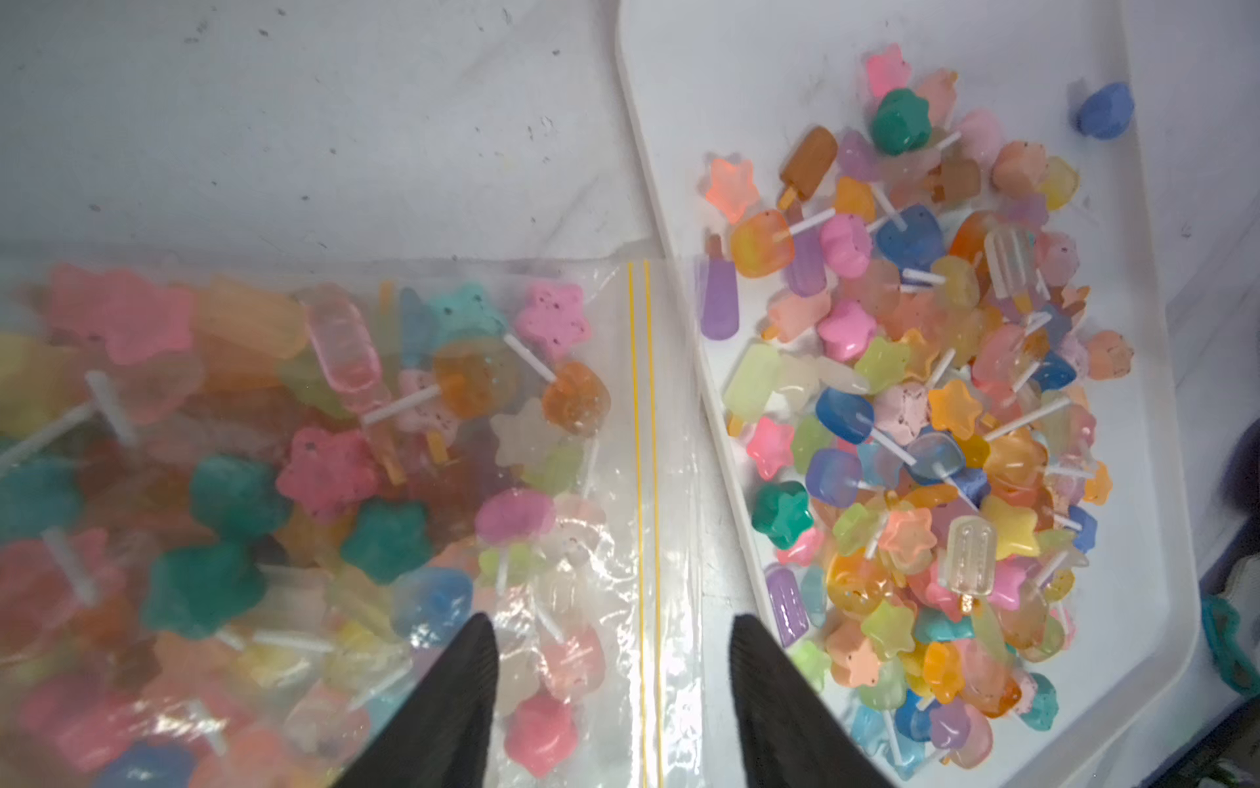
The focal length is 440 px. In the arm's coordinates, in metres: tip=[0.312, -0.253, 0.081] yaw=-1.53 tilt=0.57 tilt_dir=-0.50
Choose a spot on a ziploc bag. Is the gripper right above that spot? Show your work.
Ziploc bag: at (308, 463)
Spot straight below the gripper: (566, 547)
Error right in the image ≈ -0.072 m
Error up in the image ≈ 0.032 m
Image right, in the arm's axes = (cos(yaw), sin(yaw)) = (cos(-1.53), sin(-1.53)) = (0.041, -0.999)
Image up, in the arm's axes = (-sin(yaw), cos(yaw)) = (0.999, 0.041)
Move = error right * image right + error up * image up = -0.072 * (0.041, -0.999) + 0.032 * (0.999, 0.041) = (0.029, 0.073) m
Target = tip + move = (0.312, -0.253) + (0.029, 0.073) = (0.341, -0.180) m
Distance to move = sqrt(0.029^2 + 0.073^2) = 0.079 m
Lined up (within 0.02 m)? 0.079 >= 0.02, so no
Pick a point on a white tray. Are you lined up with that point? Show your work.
White tray: at (737, 72)
Spot straight below the gripper: (566, 547)
Error right in the image ≈ 0.062 m
Error up in the image ≈ 0.160 m
Image right, in the arm's axes = (cos(yaw), sin(yaw)) = (cos(-1.53), sin(-1.53)) = (0.041, -0.999)
Image up, in the arm's axes = (-sin(yaw), cos(yaw)) = (0.999, 0.041)
Move = error right * image right + error up * image up = 0.062 * (0.041, -0.999) + 0.160 * (0.999, 0.041) = (0.162, -0.055) m
Target = tip + move = (0.312, -0.253) + (0.162, -0.055) = (0.474, -0.308) m
Distance to move = sqrt(0.162^2 + (-0.055)^2) = 0.171 m
Lined up (within 0.02 m)? 0.171 >= 0.02, so no
